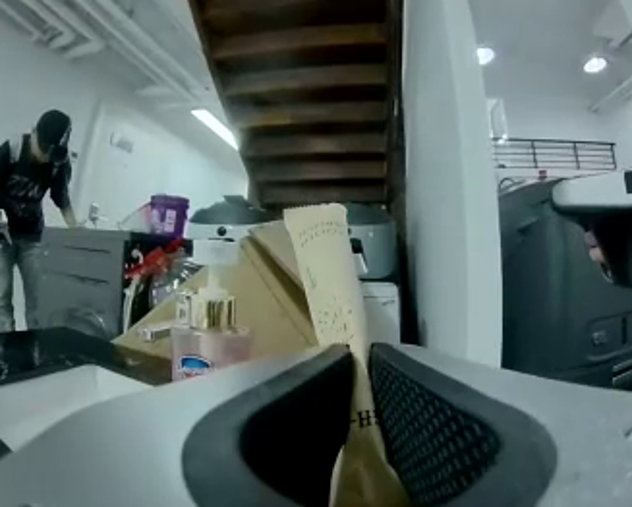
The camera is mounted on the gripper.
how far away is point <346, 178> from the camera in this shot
About 98.8 inches from the camera.

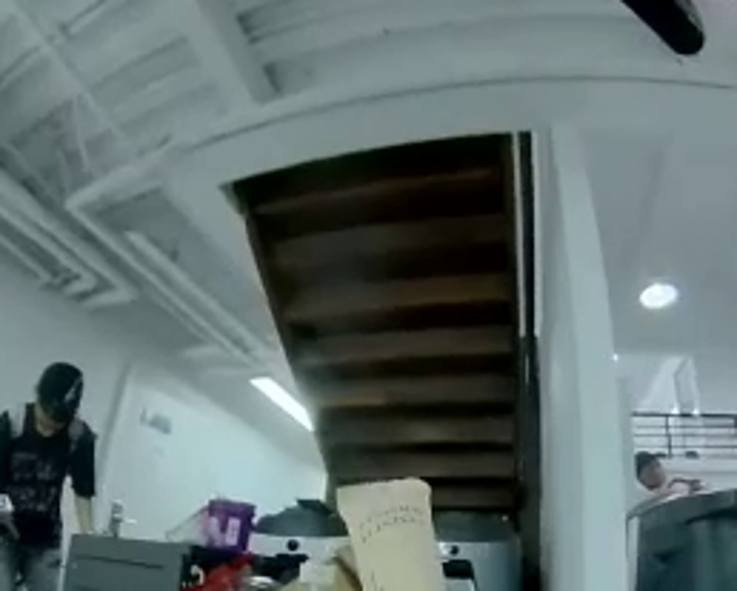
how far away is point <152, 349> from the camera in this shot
About 130.7 inches from the camera.

